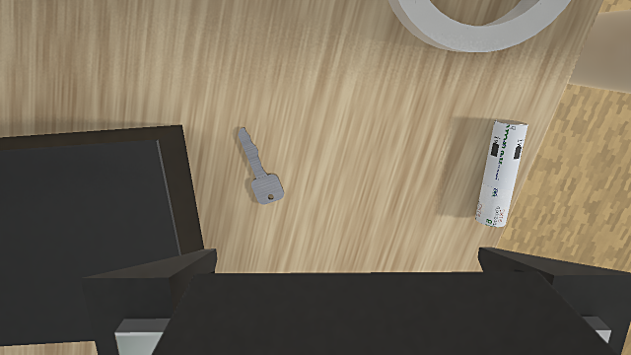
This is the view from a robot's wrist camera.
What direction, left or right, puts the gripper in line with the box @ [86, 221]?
left
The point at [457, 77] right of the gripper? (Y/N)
Y
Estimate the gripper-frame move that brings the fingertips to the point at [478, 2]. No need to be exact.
right 8 centimetres, up 9 centimetres, forward 12 centimetres
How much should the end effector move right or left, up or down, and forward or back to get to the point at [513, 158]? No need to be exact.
right 11 centimetres, up 1 centimetre, forward 10 centimetres
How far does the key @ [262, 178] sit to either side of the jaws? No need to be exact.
left 5 centimetres
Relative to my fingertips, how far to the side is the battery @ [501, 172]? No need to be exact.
right 10 centimetres
